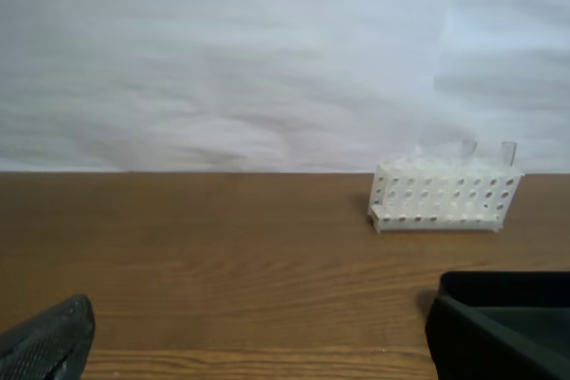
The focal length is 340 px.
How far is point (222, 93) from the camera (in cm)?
57.9
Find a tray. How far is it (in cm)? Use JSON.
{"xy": [518, 301], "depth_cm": 35.1}
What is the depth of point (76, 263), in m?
0.42
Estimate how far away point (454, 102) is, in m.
0.59
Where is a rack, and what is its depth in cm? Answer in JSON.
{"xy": [444, 192], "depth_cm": 45.4}
